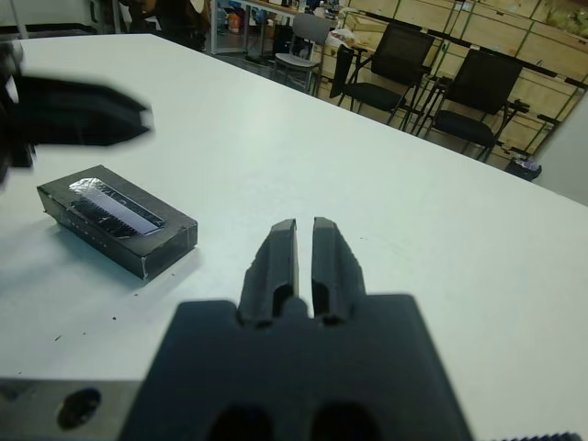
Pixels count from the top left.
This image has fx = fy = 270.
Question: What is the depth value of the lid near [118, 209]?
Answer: The photo places the lid near [118, 209] at a depth of 0.21 m.

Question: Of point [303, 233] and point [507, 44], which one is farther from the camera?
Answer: Out of point [507, 44] and point [303, 233], the one further from the camera is point [507, 44].

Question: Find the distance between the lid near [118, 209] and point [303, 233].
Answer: The distance of the lid near [118, 209] from point [303, 233] is about 0.16 m.

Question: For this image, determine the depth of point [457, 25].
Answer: The distance from the camera to point [457, 25] comes out to 2.17 m.

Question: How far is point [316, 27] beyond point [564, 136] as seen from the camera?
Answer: Relative to point [564, 136], point [316, 27] is further back by 0.45 m.

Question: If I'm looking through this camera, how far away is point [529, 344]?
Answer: The distance from the camera to point [529, 344] comes out to 0.23 m.

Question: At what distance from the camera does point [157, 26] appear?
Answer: The scene depth at point [157, 26] is 2.17 m.

